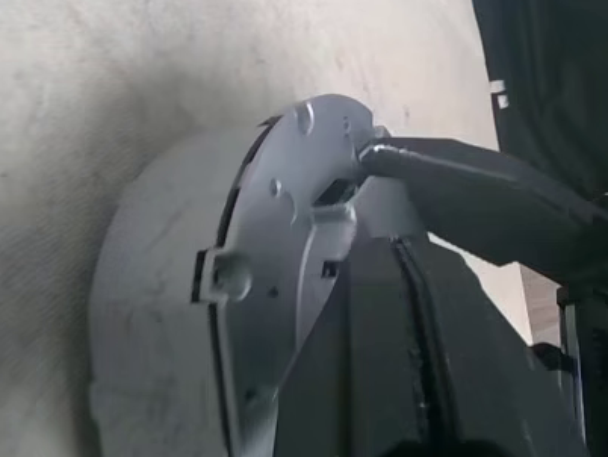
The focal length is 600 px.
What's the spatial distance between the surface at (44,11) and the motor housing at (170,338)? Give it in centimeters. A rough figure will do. 6 centimeters
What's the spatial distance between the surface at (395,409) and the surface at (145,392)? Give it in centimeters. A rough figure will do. 4 centimeters
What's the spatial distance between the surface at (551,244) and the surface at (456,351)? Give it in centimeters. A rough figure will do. 9 centimeters
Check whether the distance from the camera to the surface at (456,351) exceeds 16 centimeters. no
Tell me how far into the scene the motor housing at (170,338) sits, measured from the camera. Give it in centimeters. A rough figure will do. 9 centimeters
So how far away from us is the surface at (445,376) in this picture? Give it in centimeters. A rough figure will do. 6 centimeters
